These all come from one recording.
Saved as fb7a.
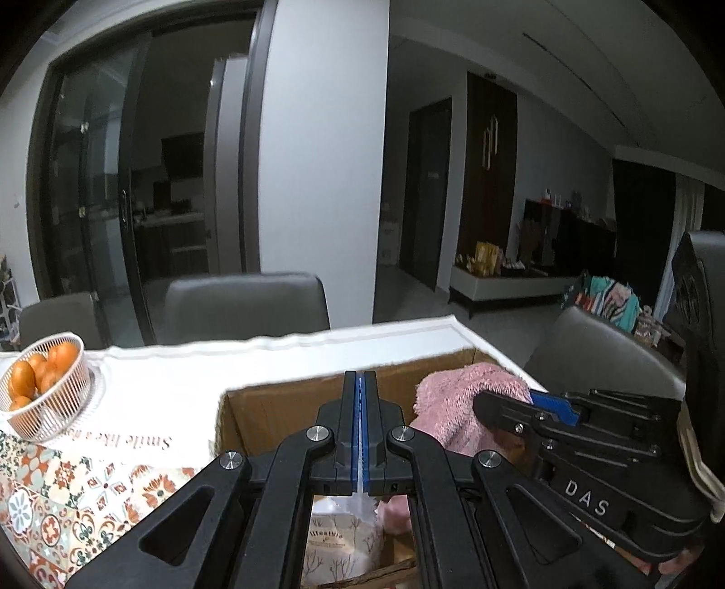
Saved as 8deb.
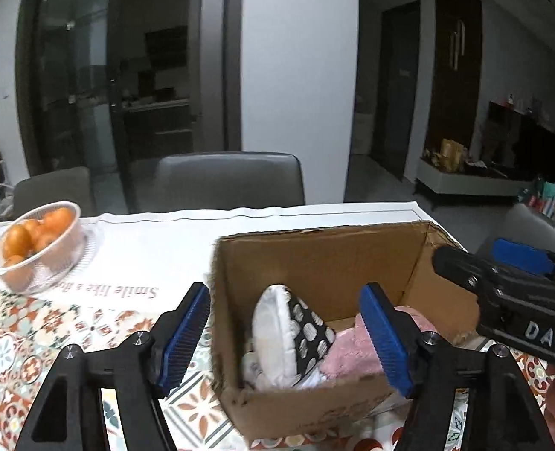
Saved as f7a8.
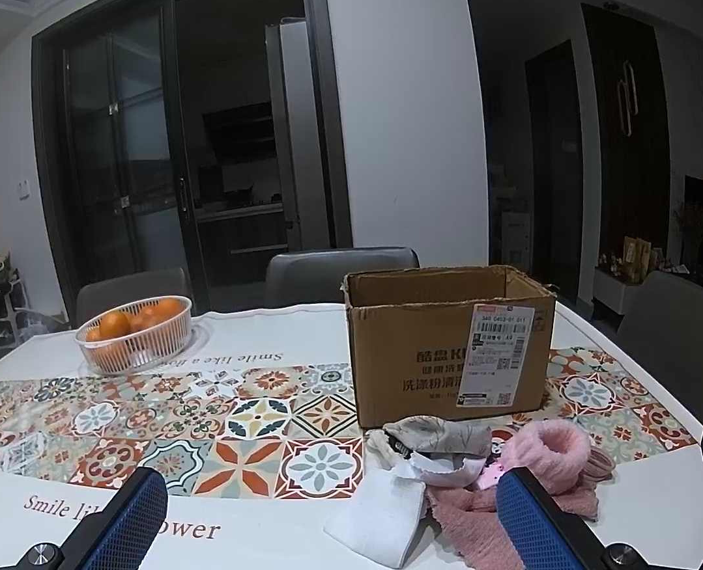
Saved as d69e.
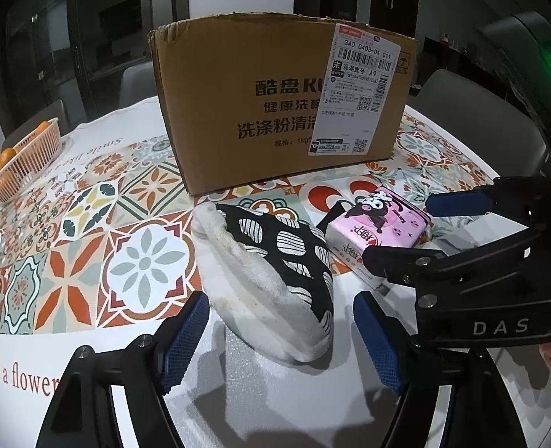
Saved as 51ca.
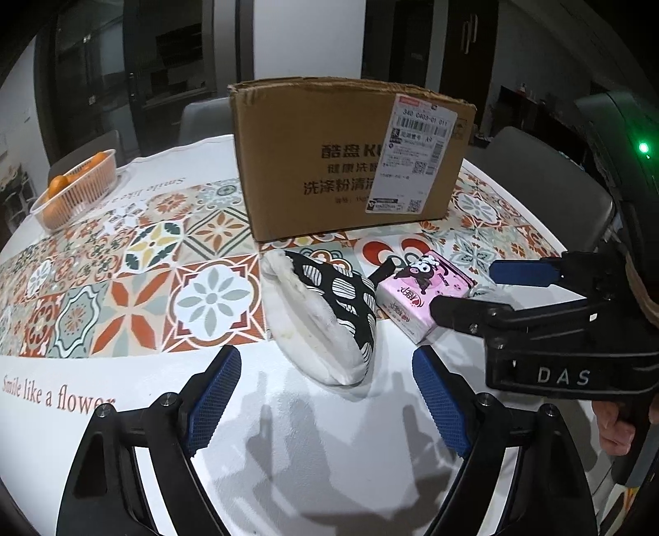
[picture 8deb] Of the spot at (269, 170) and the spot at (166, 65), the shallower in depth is the spot at (269, 170).
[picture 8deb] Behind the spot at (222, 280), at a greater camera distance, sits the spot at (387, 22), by 2.081 m.
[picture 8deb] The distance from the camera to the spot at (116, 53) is 1.008 m.
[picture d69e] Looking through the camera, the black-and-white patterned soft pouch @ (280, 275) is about 0.096 m away.
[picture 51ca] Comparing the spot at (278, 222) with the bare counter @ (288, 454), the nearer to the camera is the bare counter @ (288, 454).
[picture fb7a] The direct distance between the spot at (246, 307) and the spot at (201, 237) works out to 2.750 m.
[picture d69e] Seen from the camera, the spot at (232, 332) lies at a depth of 0.124 m.
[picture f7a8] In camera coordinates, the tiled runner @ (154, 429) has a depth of 0.467 m.
